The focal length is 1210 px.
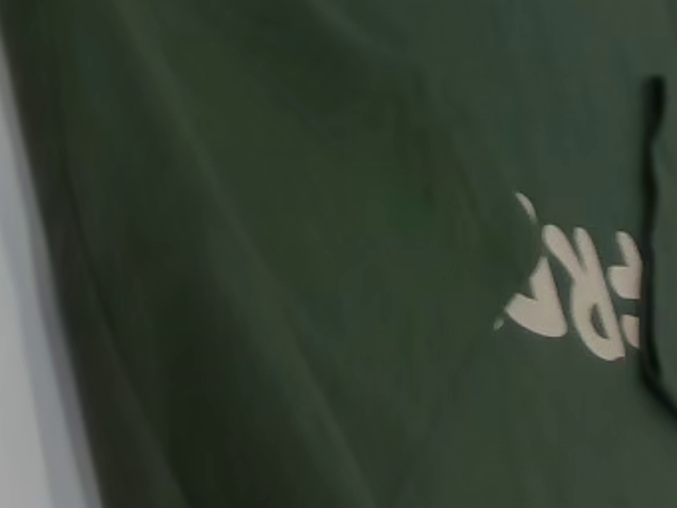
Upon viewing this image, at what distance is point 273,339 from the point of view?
257mm

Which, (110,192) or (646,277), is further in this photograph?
(646,277)

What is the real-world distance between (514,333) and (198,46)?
0.14 m

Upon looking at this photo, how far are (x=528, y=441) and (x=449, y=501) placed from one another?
1.99 inches

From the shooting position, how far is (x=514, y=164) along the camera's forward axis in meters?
0.41

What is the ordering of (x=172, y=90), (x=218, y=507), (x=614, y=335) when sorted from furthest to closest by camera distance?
(x=614, y=335)
(x=172, y=90)
(x=218, y=507)

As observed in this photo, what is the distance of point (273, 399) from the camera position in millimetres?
248

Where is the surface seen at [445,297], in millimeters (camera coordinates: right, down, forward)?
(31, 13, 347)

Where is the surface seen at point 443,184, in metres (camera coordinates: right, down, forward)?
(0.032, -0.021, 0.369)

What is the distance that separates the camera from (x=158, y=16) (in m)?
0.29

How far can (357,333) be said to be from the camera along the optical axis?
308mm

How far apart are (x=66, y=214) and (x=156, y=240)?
18 mm

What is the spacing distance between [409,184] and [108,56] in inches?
4.51

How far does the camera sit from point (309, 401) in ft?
0.82

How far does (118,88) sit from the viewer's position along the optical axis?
0.26 m

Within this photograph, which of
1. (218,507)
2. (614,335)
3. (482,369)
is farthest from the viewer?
(614,335)

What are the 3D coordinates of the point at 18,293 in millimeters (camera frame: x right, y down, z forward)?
(-62, 8, 235)

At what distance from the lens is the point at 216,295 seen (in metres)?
0.26

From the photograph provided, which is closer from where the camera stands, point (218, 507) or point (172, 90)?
point (218, 507)

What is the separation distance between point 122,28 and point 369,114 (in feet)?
0.31

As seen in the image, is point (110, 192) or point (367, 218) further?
point (367, 218)

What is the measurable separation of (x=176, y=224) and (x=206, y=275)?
0.50 inches

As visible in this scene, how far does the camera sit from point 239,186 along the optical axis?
0.29 meters
